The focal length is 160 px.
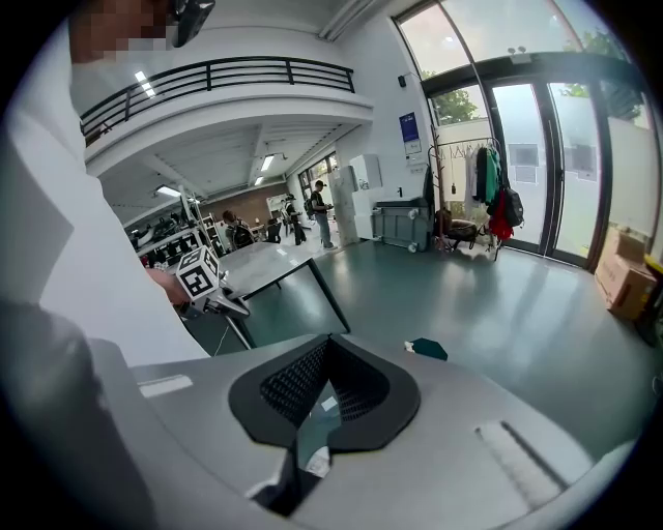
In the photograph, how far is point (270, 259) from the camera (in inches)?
40.07

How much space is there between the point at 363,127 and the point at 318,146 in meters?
1.64

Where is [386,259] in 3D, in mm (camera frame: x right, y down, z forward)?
(810, -12, 2216)

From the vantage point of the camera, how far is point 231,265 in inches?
43.29

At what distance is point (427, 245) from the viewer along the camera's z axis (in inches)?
83.80

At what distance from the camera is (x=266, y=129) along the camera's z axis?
2.03 m

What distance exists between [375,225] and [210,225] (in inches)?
215.01

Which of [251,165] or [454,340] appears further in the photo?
[251,165]

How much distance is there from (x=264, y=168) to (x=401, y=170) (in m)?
3.32

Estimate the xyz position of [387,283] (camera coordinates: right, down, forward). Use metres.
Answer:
(0.632, 0.258, 1.685)

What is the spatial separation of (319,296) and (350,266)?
29.51 inches

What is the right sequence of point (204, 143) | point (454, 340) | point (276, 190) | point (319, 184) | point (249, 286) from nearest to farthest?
1. point (249, 286)
2. point (454, 340)
3. point (204, 143)
4. point (319, 184)
5. point (276, 190)

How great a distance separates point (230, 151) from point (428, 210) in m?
3.92

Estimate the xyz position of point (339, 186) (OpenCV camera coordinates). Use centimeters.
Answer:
(17.4, -164.8, 332.4)

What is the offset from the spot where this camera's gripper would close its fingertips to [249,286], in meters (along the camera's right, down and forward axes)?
(-0.399, 0.076, 0.608)

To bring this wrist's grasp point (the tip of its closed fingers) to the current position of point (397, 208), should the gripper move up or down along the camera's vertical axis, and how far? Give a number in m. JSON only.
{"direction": "up", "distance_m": 0.882}

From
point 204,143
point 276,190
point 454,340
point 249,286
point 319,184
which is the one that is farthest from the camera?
point 276,190

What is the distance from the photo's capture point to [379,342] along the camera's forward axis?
1044mm

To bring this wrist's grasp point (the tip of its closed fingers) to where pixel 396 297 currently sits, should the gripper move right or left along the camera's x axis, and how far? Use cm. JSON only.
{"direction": "right", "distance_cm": 63.7}

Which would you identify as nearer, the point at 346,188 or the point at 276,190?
the point at 346,188

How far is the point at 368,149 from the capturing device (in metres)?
2.73

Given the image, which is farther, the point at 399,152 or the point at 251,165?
the point at 251,165

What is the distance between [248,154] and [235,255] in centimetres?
319.8

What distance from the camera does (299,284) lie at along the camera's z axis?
6.830 ft

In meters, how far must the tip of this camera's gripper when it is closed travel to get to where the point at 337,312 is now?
1.05

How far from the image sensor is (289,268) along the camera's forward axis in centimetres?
81.1

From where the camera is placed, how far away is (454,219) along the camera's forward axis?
2.07 m
